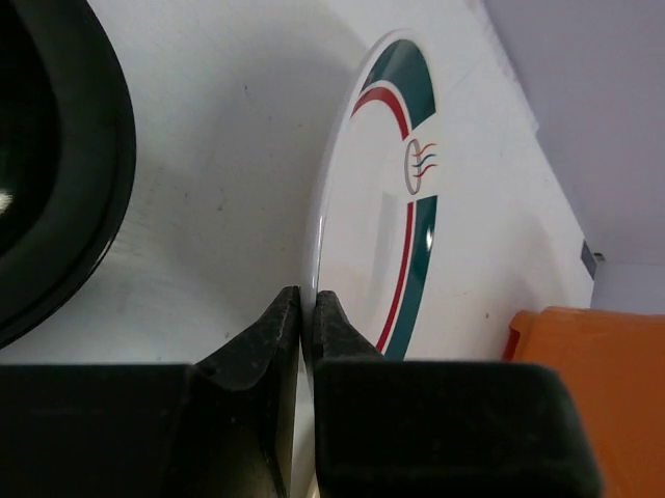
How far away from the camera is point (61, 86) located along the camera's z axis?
135mm

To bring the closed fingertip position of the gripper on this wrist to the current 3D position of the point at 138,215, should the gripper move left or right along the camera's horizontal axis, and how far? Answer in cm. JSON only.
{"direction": "left", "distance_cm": 7.1}

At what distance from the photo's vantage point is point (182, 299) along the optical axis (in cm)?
18.3

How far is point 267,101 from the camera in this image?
20.7cm

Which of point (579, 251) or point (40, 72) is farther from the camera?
point (579, 251)

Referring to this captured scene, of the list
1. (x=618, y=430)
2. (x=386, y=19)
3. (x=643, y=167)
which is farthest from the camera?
(x=643, y=167)

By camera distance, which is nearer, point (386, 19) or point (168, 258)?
point (168, 258)

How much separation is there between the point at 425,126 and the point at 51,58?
8.01 inches

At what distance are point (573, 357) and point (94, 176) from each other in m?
0.413

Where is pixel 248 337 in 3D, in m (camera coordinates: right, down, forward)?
(-0.018, 0.020, 0.096)

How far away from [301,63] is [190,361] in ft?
0.539

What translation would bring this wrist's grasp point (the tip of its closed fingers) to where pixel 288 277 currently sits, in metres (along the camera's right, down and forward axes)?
(-0.014, -0.003, 0.074)

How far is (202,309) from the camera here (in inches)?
7.48

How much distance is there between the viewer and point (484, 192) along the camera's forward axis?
15.03 inches

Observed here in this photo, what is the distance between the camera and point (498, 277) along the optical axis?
416 mm

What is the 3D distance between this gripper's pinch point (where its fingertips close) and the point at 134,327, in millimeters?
78

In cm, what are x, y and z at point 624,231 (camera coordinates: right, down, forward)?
(48.2, -3.4, 64.7)

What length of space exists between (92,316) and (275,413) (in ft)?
0.392

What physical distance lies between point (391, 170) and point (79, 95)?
16.9 cm

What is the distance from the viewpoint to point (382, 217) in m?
0.252

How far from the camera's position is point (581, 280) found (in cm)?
64.4

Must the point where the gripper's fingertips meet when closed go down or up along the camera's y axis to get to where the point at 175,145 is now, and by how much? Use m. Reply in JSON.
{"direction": "up", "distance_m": 0.063}

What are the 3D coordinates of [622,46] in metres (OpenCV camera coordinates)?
(0.277, -0.192, 0.374)

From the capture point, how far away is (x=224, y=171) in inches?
7.59

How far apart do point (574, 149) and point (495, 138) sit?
0.207m

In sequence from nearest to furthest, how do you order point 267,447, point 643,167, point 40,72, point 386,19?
point 267,447, point 40,72, point 386,19, point 643,167

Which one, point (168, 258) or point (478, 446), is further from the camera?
point (168, 258)
